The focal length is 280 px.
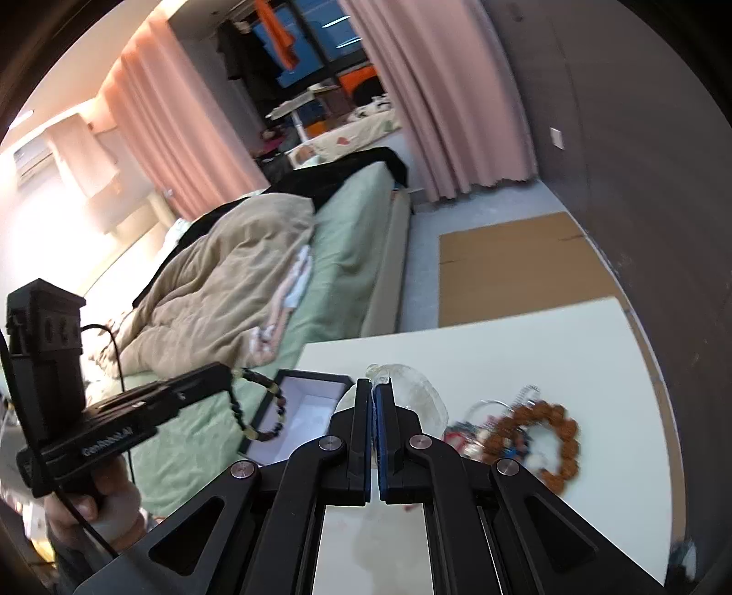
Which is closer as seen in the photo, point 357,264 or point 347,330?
point 347,330

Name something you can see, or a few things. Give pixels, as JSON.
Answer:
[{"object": "brown seed-bead bracelet", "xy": [540, 440]}]

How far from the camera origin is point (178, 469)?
344mm

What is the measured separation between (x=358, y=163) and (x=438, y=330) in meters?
1.069

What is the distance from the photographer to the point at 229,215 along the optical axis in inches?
27.90

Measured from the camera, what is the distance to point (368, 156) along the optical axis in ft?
3.764

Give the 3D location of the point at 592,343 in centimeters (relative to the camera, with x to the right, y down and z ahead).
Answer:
(23.3, 2.9, 22.6)

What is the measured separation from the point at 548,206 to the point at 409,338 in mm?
1299

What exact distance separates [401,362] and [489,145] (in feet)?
4.876

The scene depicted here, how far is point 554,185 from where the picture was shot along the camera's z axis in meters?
1.122

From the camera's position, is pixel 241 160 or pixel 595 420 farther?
pixel 241 160

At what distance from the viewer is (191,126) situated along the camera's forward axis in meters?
1.350

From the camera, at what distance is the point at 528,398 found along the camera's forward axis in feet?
0.753

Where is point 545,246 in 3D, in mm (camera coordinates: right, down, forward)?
(723, -281, 970)

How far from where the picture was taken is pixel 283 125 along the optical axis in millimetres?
2095

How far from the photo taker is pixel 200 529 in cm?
4.4

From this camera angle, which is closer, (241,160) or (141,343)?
(141,343)

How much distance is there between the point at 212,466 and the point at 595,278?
3.831 ft
